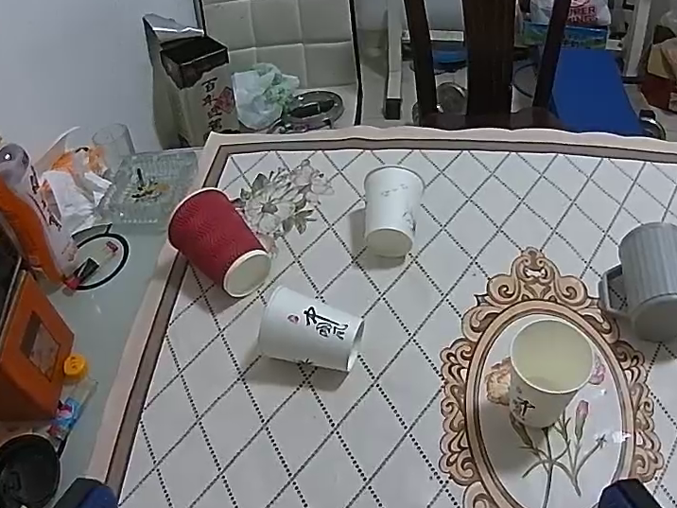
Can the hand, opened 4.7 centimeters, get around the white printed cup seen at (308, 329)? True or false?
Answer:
False.
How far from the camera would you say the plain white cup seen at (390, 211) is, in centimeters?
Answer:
Approx. 63.1 centimeters.
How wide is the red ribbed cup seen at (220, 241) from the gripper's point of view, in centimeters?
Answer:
Approx. 7.7 centimeters.
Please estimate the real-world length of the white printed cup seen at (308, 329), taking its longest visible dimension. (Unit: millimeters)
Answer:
Approx. 96 millimeters.
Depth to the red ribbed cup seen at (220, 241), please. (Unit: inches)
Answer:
Approx. 24.1 inches.
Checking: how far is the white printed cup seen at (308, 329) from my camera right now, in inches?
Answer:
Approx. 21.2 inches.
